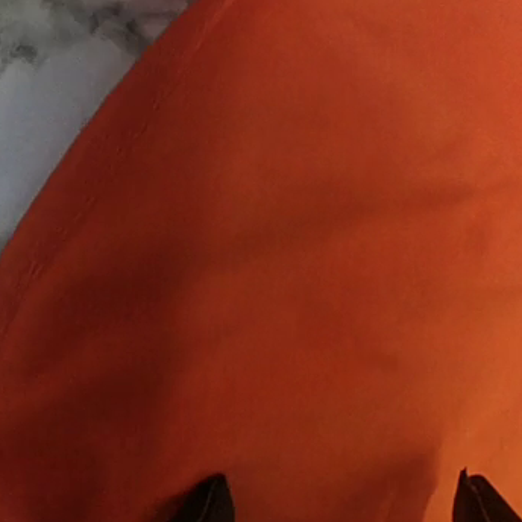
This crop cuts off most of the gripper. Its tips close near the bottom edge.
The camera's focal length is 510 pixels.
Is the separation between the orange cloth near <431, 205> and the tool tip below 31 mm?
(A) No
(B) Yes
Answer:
A
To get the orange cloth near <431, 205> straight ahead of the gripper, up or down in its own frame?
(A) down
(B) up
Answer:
B
